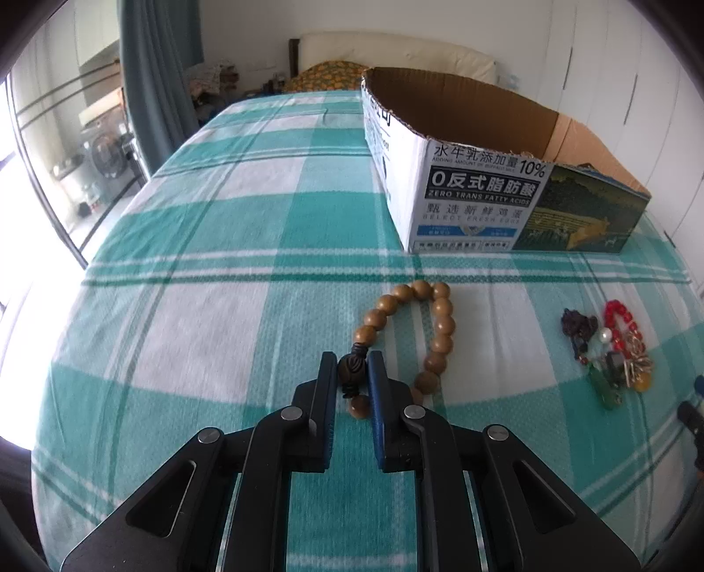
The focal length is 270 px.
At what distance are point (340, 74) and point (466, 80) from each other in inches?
70.36

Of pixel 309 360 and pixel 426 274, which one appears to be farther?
pixel 426 274

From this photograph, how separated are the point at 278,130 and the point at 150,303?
11.76 inches

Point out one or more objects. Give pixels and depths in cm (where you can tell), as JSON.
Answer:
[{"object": "dark carved pendant", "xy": [579, 328], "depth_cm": 12.4}, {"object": "cardboard carton", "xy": [480, 198], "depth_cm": 13.9}, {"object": "wooden bead bracelet", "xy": [439, 326]}, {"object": "red bead bracelet", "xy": [621, 321]}]

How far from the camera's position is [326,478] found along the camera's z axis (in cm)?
9.5

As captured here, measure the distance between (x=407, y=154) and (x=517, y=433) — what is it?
0.509 ft

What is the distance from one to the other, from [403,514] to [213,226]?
224 mm

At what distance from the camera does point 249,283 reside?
0.158 meters

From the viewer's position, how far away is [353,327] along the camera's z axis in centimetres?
14.1

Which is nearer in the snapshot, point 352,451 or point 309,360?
point 352,451

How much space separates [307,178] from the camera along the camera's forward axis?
0.765 feet

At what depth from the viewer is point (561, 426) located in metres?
0.101

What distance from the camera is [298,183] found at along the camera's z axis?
0.750 feet

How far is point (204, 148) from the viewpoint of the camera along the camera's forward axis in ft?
1.005

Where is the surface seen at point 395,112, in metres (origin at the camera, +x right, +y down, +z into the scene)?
(0.052, -0.204, 0.259)

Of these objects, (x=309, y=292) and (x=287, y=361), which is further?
(x=309, y=292)

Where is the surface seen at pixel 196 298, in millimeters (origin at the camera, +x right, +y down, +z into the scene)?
(-95, 4, 151)

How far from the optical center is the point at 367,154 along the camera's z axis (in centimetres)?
26.9
